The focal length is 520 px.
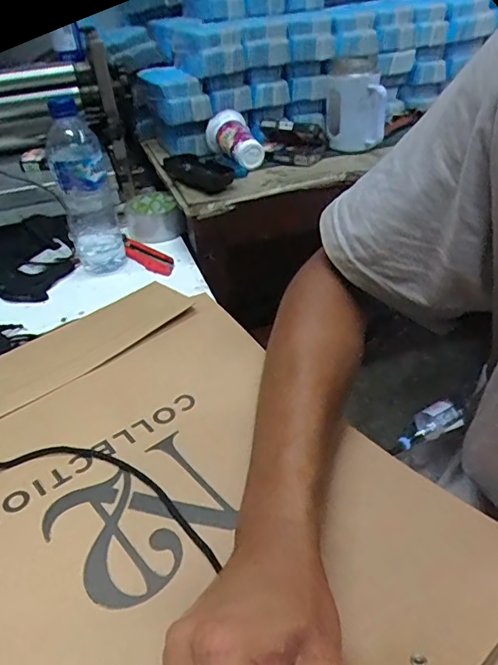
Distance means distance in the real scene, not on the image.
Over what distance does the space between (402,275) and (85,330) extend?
29.3 centimetres

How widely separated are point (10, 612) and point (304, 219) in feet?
1.879

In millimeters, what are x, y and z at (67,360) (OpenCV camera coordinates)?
(-163, 25, 463)

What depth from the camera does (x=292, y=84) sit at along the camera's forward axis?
82.7 cm

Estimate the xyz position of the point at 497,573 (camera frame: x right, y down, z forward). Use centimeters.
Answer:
(14.9, 14.4, 31.0)

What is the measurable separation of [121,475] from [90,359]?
5.07 inches

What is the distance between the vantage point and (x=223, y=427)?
16.42 inches

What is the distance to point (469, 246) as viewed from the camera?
0.338m

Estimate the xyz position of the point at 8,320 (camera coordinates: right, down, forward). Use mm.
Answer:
(-296, -15, 636)

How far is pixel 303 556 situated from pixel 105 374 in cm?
26.3

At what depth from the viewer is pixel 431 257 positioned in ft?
1.175

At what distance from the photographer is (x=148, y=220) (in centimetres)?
80.3

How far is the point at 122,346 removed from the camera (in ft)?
1.576

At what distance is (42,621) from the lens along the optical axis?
0.307 meters

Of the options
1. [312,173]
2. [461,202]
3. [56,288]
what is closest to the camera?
[461,202]

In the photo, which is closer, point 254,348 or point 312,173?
point 254,348

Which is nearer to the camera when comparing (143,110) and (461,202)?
(461,202)

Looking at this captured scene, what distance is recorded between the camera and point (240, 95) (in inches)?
31.85

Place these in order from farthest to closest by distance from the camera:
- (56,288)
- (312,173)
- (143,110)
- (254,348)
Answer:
(143,110), (312,173), (56,288), (254,348)

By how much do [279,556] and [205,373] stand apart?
21.8 cm

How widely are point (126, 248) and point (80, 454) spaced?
1.366ft

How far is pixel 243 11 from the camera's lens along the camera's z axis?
2.794 feet

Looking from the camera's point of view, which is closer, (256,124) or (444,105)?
(444,105)
